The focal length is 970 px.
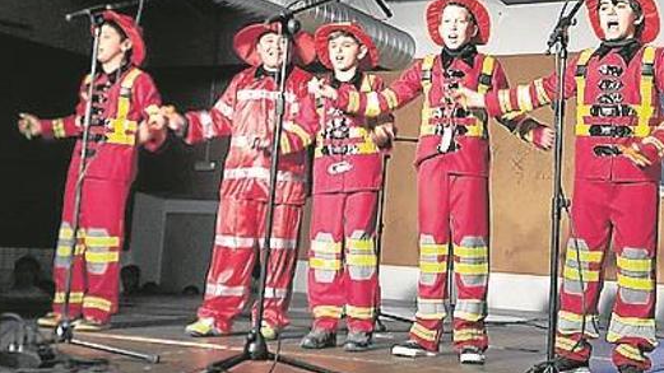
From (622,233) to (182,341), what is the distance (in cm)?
234

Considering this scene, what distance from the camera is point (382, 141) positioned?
497 centimetres

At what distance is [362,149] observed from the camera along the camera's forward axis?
4.96 meters

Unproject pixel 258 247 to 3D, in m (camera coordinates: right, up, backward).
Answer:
(-0.40, -0.34, -5.43)

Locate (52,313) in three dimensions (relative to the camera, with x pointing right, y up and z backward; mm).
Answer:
(-1642, -749, -5925)

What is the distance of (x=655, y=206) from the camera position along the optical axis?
4083 millimetres

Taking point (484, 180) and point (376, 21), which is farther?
point (376, 21)

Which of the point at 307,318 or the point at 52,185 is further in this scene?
the point at 52,185

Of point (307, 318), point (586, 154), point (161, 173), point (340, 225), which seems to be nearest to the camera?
point (586, 154)

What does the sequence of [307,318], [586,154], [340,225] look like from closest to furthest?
[586,154] → [340,225] → [307,318]

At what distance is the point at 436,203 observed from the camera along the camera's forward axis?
4.61 metres

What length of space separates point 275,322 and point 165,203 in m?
5.79

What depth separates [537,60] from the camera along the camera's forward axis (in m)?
9.03

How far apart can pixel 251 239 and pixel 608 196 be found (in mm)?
2048

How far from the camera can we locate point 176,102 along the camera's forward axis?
10945 millimetres

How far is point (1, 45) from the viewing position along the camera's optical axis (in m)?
9.13

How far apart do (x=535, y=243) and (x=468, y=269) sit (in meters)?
4.50

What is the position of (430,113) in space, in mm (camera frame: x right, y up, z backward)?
(475, 351, -4669)

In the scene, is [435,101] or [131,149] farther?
[131,149]

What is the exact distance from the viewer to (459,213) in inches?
179

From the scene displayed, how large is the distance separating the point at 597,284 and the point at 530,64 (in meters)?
5.21

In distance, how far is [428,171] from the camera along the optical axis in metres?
4.64

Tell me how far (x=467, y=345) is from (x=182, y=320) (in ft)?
8.57
